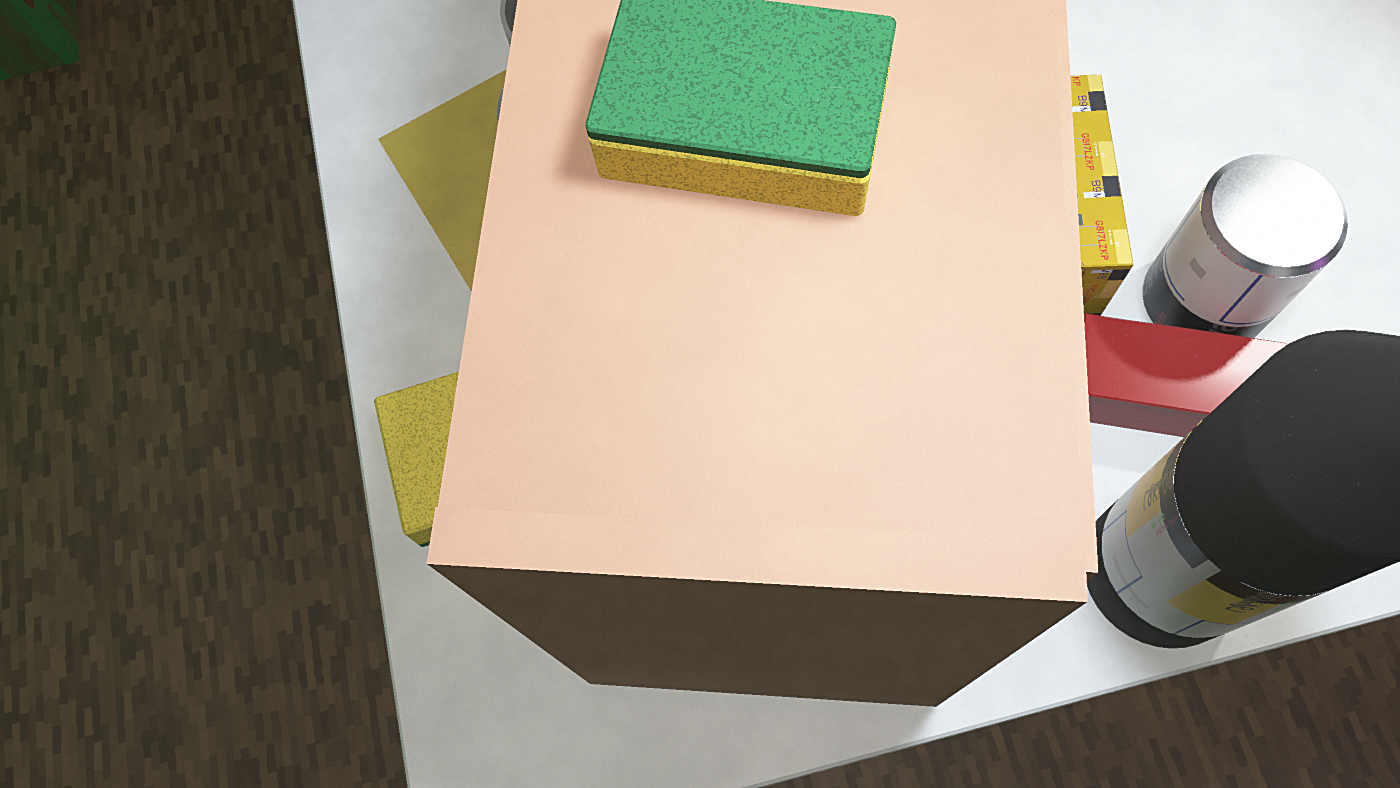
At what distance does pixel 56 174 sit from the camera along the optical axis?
1.753 m

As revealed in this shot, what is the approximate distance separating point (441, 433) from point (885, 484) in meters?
0.380

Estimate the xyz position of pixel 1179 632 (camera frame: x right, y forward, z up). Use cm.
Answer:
(24.6, 57.2, -12.2)

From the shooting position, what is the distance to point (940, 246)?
1.173ft

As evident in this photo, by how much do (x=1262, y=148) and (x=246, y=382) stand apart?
4.441ft

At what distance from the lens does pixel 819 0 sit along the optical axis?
1.296 ft

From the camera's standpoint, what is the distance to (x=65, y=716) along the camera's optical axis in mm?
1449

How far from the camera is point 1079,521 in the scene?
323mm

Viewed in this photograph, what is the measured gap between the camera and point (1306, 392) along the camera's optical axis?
39.6 cm

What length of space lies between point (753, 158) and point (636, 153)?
0.126 feet

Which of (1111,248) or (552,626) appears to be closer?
(552,626)

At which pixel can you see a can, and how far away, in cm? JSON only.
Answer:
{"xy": [1246, 247], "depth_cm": 57.7}

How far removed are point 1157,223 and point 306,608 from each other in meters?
1.188

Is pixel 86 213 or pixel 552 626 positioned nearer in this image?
pixel 552 626

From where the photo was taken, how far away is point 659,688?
2.033ft

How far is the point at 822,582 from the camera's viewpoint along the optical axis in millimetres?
321

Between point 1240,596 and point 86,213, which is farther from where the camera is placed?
point 86,213

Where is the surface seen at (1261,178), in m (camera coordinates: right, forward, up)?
(0.297, 0.590, 0.114)
